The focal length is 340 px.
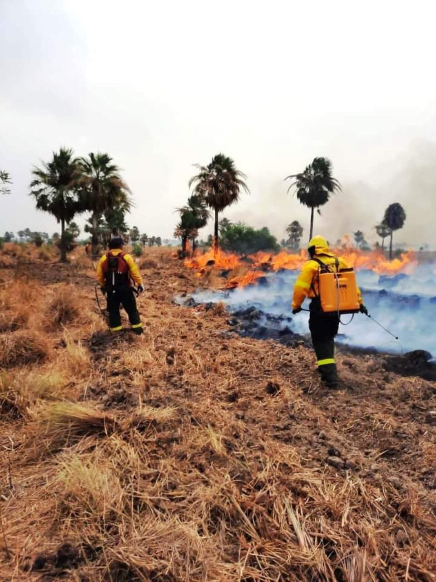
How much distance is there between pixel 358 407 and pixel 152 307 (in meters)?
6.17

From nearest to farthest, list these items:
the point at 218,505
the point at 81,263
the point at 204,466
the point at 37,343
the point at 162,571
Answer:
the point at 162,571 → the point at 218,505 → the point at 204,466 → the point at 37,343 → the point at 81,263

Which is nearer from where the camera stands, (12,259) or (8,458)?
(8,458)

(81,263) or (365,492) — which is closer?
(365,492)

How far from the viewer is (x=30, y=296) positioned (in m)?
6.95

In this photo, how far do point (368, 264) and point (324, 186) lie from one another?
915 cm

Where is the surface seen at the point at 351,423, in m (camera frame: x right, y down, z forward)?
(1.23, 1.21, 3.12)

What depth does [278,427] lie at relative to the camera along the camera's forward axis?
9.71 ft

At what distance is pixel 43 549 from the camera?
5.75ft

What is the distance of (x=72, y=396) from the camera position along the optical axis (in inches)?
137

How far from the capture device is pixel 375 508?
204cm

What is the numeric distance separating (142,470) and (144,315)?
17.8ft

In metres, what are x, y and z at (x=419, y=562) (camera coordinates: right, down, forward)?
(1.01, 1.35, 1.70)

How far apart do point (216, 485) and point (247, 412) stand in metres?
1.16

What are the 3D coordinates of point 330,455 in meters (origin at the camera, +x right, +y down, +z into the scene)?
(0.84, 1.23, 2.55)

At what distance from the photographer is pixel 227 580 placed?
1587 millimetres

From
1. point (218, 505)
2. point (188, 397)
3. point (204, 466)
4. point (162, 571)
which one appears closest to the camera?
point (162, 571)

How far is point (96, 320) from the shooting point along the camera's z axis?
6410 millimetres

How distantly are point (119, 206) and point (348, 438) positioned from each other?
73.8 feet

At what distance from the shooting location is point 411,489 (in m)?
2.17

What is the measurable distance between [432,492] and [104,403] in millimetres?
2751

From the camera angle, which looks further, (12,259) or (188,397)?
(12,259)

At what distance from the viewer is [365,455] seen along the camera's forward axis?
2.63m
